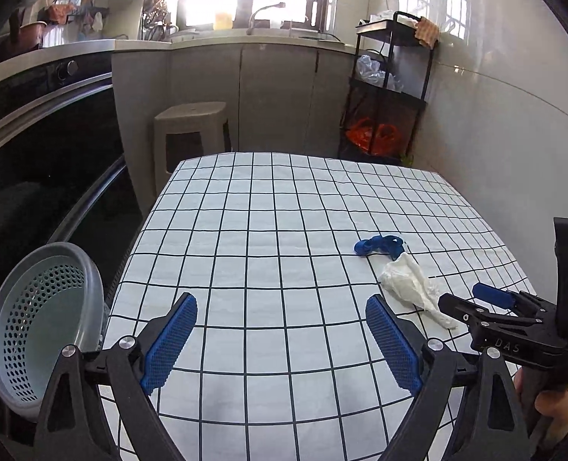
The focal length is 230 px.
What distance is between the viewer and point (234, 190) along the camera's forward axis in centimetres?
38.4

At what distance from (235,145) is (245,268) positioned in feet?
3.358

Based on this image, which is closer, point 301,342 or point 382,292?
point 301,342

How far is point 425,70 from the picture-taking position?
61.6cm

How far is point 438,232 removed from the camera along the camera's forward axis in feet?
1.135

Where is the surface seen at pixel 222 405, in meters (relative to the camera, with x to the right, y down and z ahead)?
(-0.051, 0.145, 0.146)

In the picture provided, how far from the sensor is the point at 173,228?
11.85 inches

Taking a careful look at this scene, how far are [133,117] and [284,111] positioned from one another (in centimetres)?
70.1

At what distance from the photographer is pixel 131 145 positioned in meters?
0.655

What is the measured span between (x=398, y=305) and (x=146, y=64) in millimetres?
1052

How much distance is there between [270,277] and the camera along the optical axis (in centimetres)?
25.4

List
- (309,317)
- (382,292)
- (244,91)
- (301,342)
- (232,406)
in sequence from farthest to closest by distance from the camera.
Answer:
1. (244,91)
2. (382,292)
3. (309,317)
4. (301,342)
5. (232,406)

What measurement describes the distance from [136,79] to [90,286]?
78.4cm

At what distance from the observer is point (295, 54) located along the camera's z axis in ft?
2.765

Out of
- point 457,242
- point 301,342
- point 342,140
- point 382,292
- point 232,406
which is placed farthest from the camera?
point 342,140

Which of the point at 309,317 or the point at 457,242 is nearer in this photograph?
the point at 309,317

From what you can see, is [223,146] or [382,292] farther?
[223,146]

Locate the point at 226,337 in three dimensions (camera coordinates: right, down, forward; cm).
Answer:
(-5.4, 10.1, 19.6)

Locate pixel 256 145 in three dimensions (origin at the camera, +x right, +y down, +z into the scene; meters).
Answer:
(-0.144, -0.443, 1.147)

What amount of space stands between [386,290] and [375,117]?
73.6 centimetres

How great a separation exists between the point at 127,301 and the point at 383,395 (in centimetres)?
28.0

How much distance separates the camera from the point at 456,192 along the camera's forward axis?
0.482 meters

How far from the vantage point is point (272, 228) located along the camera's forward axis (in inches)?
12.56
